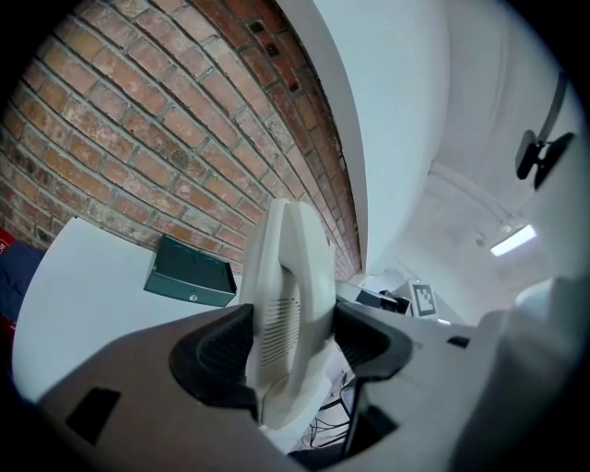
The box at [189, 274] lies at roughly 12.0 inches from the camera.
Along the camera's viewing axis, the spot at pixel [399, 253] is 105.4 inches out.
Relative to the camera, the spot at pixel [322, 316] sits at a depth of 2.9 inches.
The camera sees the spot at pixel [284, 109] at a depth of 12.2 inches.
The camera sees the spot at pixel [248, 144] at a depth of 12.8 inches.
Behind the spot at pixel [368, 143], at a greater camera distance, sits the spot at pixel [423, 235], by 85.7 inches.
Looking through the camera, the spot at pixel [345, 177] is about 25.2 inches away.
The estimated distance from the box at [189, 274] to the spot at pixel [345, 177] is 28.9 inches.
